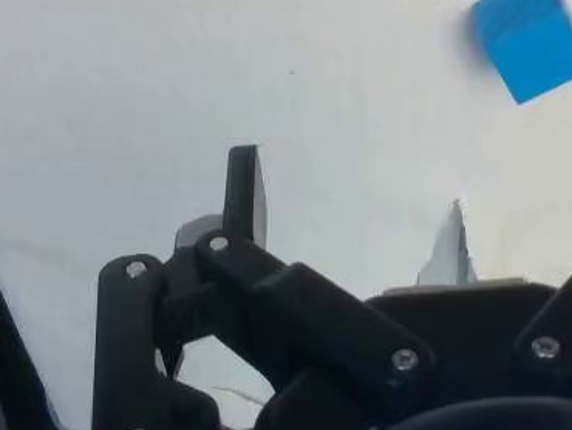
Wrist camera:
(1) What's the depth of the spot at column 129, row 67 in this frame in cm? Format: JSON
Solution: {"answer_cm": 63.3}
(2) So how far away from us is the spot at column 45, row 197 in this picture in cm? Format: JSON
Solution: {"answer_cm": 71.5}
(3) Please give distance of the spot at column 319, row 130 from the spot at column 129, row 67. In cm, please. Format: JSON
Solution: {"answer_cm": 13.5}
(4) From the camera, how far is the spot at column 320, row 146 in cm? Format: JSON
Solution: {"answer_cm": 66.9}
(5) Camera distance of the spot at column 25, row 27 in cm? Format: JSON
Solution: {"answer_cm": 61.6}
(6) How far away from the viewer does the spot at column 450, row 166 sit in cm? Format: JSON
Solution: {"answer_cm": 67.7}
